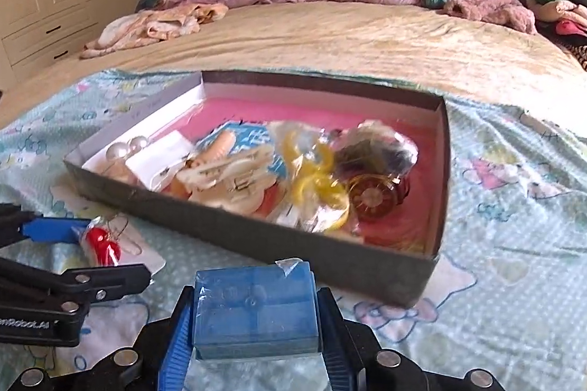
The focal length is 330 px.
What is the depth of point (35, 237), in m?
0.192
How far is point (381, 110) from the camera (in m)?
0.310
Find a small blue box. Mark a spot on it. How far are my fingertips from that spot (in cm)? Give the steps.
Where the fingertips would meet: pixel (259, 305), depth ≈ 12.9 cm
Small blue box: pixel (249, 310), depth ≈ 10.4 cm
Forward = object depth − fingertip depth = 10.4 − 12.9 = -2.5 cm
Right of the fingertips ≈ -0.4 cm
Down from the fingertips ≈ -0.5 cm
Straight-line distance = √(forward² + right² + down²) = √((-2.5)² + (-0.4)² + (-0.5)²) = 2.6 cm
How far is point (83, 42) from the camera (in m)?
1.918
